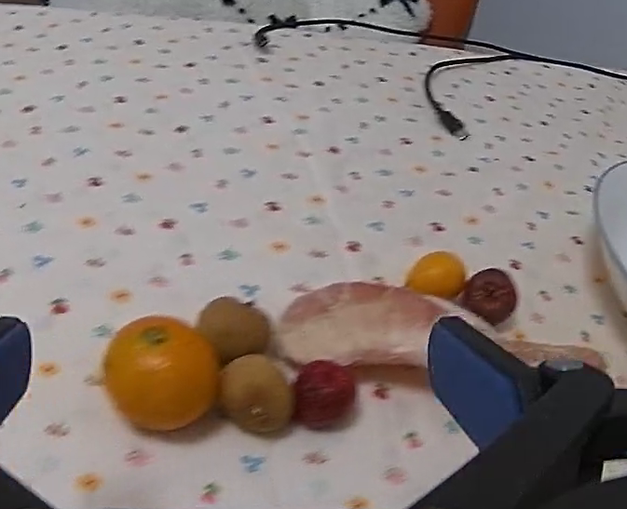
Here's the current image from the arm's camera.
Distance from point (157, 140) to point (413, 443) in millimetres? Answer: 218 mm
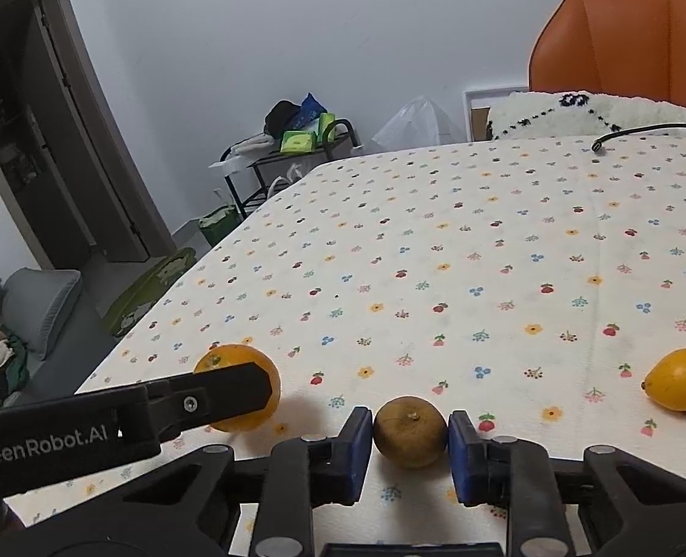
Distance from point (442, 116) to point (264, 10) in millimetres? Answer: 952 mm
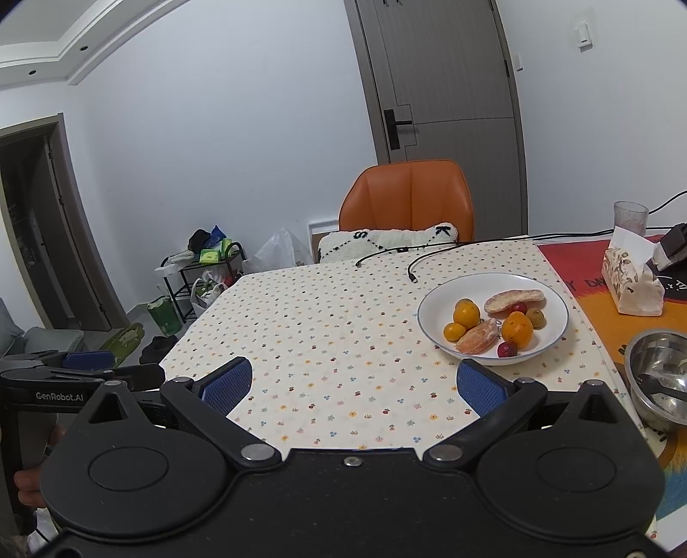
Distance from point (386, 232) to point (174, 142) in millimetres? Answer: 1792 mm
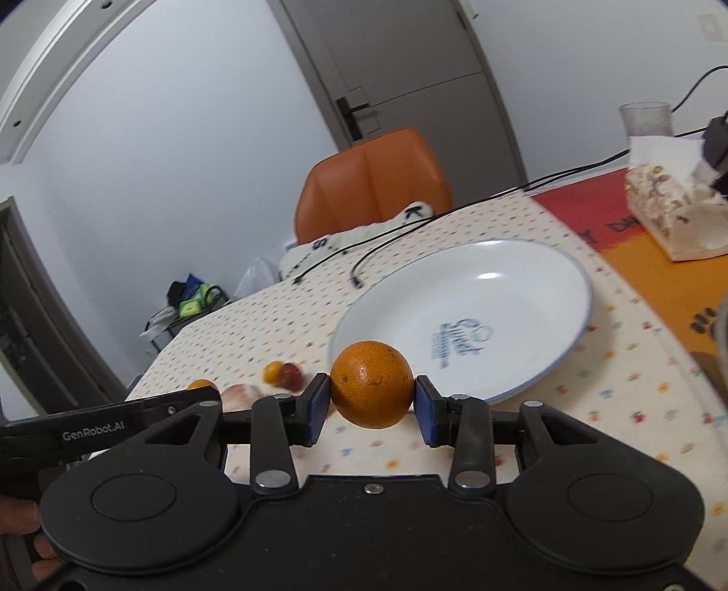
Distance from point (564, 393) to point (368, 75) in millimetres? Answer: 1707 mm
